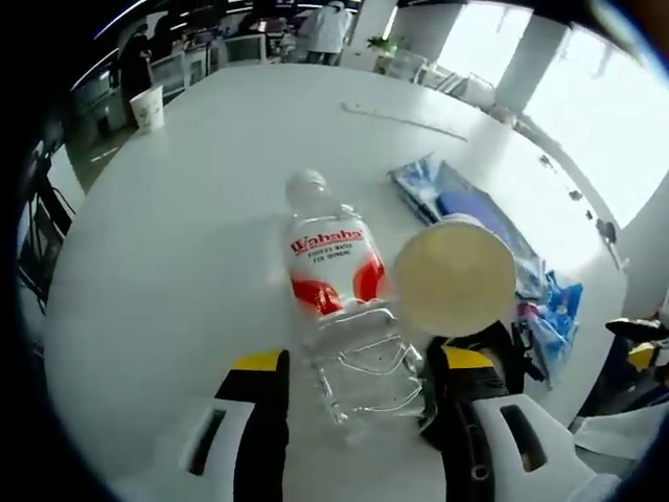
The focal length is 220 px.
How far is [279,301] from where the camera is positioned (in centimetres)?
14.1

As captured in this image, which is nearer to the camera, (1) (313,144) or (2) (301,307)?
(2) (301,307)

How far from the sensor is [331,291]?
3.76 inches

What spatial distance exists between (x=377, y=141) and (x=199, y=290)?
0.291 meters

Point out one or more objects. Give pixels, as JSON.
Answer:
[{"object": "clear water bottle", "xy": [337, 298]}, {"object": "paper cup", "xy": [455, 277]}]

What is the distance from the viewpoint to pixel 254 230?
166 mm

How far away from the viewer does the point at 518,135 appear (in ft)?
3.029

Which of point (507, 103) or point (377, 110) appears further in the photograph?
point (507, 103)

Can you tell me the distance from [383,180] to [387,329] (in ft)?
0.612

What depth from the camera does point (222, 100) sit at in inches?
12.18

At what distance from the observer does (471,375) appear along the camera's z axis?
70 millimetres

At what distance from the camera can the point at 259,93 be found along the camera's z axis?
0.348m

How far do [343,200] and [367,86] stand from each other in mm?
544

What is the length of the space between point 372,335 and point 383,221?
0.421 ft

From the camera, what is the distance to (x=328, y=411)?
4.32 inches

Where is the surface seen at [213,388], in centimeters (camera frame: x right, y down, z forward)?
(-8.8, 8.1, 9.8)

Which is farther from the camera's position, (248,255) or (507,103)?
(507,103)

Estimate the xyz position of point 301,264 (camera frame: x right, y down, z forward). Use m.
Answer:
(-0.026, 0.003, 0.103)
